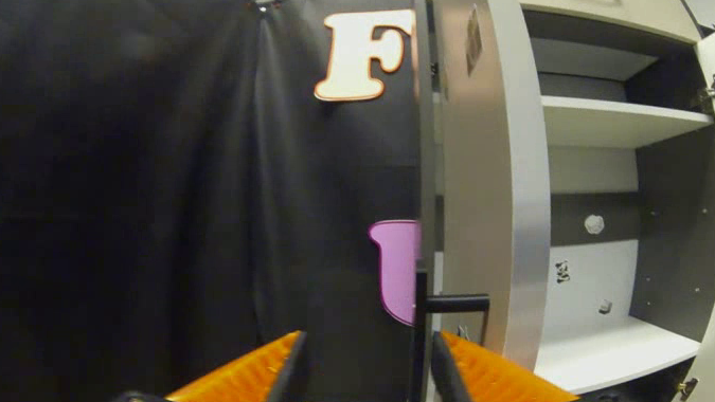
The photo places point <136, 196> at a depth of 42.5 cm.
The photo places point <251, 309> at a depth of 78.2 cm.
The photo places point <423, 36> at a depth of 33.3 cm.
The photo places point <339, 290> at a depth of 77.0 cm.
The photo places point <548, 331> at a depth of 57.9 cm.
